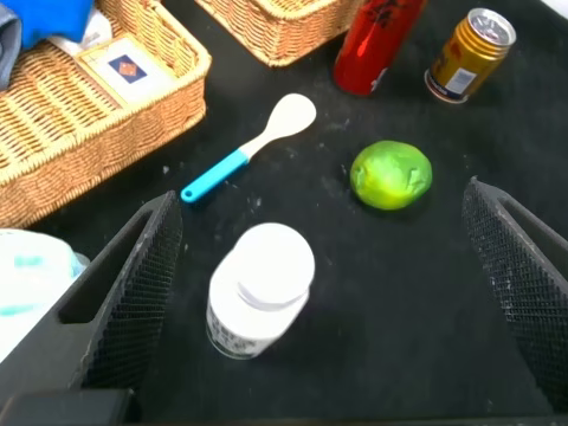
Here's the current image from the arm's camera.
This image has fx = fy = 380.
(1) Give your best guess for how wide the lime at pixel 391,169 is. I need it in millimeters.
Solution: About 69mm.
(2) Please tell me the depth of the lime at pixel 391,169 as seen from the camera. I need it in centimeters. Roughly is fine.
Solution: About 35cm.
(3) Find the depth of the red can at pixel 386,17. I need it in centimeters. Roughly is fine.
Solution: About 37cm.
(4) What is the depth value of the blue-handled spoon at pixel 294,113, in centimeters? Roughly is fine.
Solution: About 41cm.
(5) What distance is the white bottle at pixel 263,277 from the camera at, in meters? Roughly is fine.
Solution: About 0.18m.
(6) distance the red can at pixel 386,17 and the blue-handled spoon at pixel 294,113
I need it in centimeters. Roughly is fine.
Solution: About 13cm.
